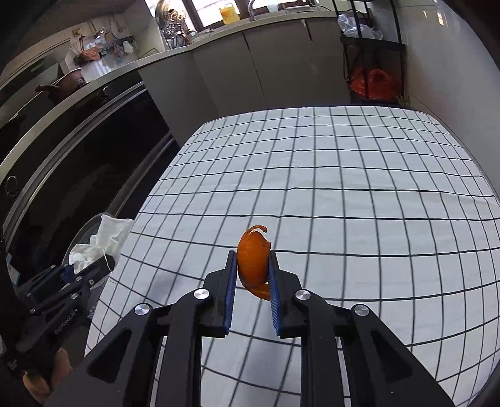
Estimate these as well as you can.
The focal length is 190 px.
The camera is 7.3 in above the work surface.
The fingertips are 2.6 in off the work surface.
